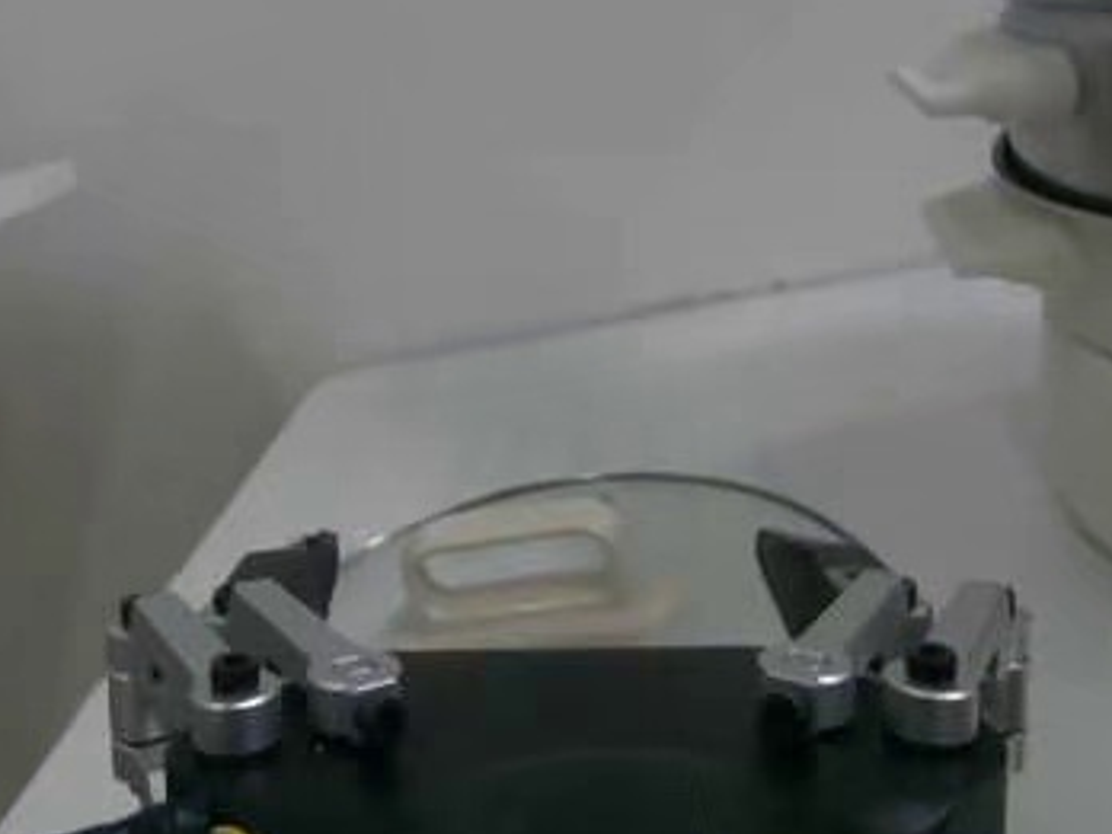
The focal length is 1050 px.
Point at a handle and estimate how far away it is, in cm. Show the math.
Location: (1001, 78)
Endpoints: (893, 76), (1075, 76)
Apparent span = 1075 - 893 = 182 px
Real span: about 6.3 cm
Depth = focal length * real span / apparent span = 1050 * 6.3 / 182 = 36.3 cm
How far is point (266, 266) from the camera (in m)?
0.79
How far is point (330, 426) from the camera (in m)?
0.70
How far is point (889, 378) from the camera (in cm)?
57.6
